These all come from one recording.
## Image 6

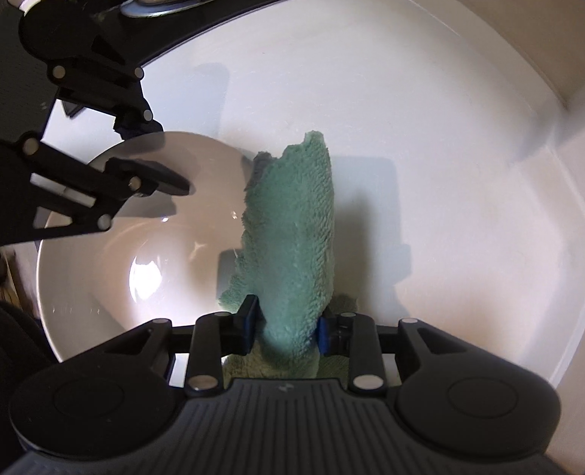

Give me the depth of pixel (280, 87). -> 24.5 centimetres
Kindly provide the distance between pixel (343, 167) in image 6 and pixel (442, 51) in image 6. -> 25.7 centimetres
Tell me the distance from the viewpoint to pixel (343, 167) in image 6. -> 23.2 centimetres
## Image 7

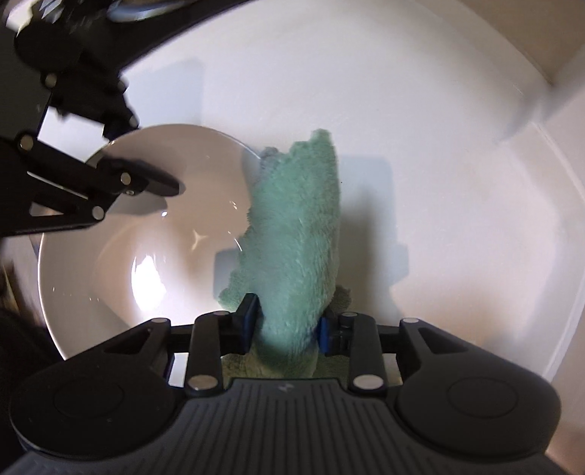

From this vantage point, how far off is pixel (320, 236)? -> 12.1 centimetres
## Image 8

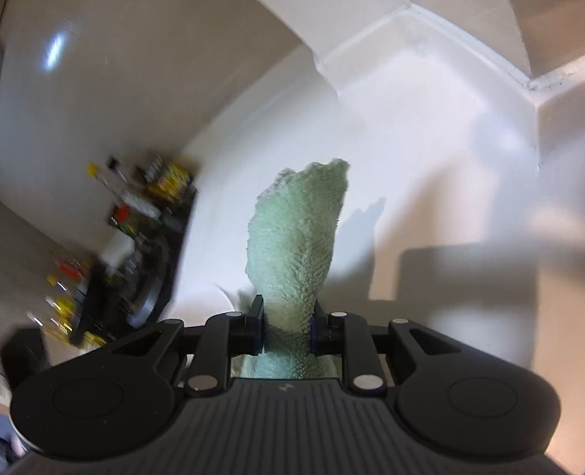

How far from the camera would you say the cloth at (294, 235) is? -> 11.1 centimetres
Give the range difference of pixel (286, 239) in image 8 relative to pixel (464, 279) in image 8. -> -4.3 centimetres
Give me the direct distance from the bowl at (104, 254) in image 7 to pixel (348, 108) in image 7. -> 24.5 centimetres
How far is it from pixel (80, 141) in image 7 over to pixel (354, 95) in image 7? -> 28.6 centimetres
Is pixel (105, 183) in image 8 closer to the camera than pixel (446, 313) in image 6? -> No
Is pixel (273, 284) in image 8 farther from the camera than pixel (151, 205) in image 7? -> No
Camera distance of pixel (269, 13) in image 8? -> 36.5 centimetres
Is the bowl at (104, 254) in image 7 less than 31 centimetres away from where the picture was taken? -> Yes
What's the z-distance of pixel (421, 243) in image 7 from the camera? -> 21.6 centimetres
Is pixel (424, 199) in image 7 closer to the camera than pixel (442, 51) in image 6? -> Yes
